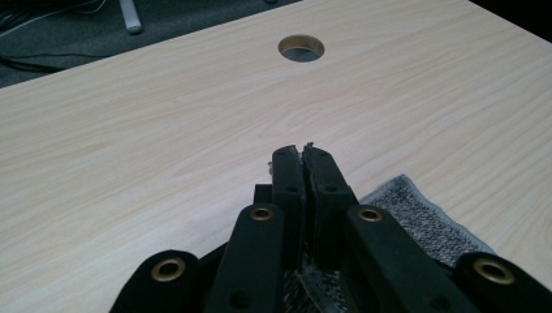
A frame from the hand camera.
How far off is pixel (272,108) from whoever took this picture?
Roughly 9.9 in from the viewpoint.
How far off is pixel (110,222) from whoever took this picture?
Roughly 7.4 in from the viewpoint.
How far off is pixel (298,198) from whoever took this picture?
Roughly 3.2 in from the viewpoint.
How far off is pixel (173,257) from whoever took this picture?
Roughly 2.4 in from the viewpoint.
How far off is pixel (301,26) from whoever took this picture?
Roughly 12.9 in from the viewpoint.
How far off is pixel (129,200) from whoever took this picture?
Roughly 7.8 in from the viewpoint.
